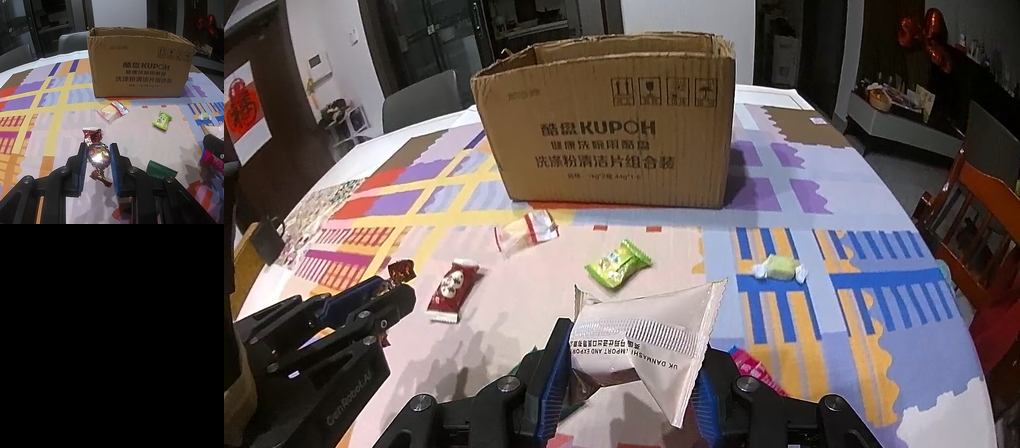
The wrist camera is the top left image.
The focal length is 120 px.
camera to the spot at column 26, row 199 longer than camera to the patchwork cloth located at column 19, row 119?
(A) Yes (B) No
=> B
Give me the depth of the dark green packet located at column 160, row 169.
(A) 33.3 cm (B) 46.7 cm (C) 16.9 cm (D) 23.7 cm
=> C
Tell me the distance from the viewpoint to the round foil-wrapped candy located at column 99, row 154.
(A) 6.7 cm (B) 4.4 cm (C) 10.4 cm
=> C
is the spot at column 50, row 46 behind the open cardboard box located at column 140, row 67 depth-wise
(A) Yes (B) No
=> A
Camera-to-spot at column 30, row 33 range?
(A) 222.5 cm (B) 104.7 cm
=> B
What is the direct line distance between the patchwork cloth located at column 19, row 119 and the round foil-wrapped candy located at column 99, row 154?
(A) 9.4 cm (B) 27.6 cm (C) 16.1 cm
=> B
